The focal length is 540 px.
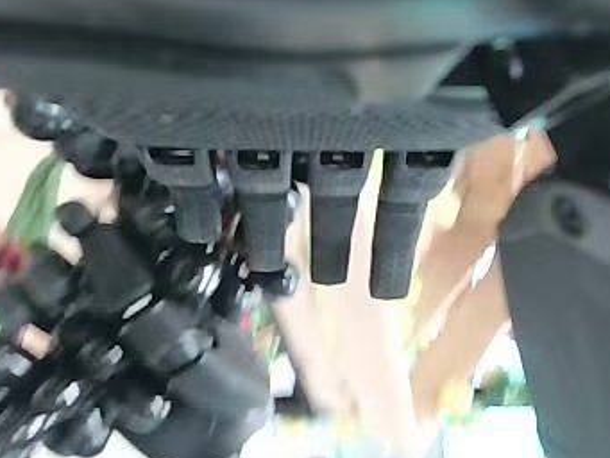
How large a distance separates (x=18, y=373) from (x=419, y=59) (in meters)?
0.233

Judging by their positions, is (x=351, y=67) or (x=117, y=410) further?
(x=117, y=410)

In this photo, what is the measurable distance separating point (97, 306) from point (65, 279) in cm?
2.1

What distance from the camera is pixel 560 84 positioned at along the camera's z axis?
0.063 m

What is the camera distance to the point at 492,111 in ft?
0.234

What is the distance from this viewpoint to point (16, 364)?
0.756 feet

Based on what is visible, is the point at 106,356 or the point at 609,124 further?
the point at 106,356

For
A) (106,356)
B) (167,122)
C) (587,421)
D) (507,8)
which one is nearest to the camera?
(507,8)

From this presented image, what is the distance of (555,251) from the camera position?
109 mm

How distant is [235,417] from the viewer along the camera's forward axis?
0.801 ft

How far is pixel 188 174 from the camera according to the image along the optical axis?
0.131 m

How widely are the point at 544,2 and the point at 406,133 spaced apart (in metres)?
0.028

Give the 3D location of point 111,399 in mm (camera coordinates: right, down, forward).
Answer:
(-84, 73, 224)

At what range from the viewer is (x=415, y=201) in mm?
129

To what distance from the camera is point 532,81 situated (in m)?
0.065

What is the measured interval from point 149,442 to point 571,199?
210 millimetres

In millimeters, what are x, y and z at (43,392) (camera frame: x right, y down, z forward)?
(-112, 69, 221)

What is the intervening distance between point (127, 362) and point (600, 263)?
186 mm

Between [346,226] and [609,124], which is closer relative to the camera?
[609,124]

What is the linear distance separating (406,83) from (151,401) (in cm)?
19.8

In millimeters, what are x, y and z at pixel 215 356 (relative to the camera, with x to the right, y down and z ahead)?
(-39, 54, 226)

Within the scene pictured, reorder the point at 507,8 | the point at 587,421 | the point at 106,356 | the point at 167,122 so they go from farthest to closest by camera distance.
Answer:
the point at 106,356 > the point at 587,421 > the point at 167,122 > the point at 507,8

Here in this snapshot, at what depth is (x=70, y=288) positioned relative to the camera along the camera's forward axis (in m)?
0.232
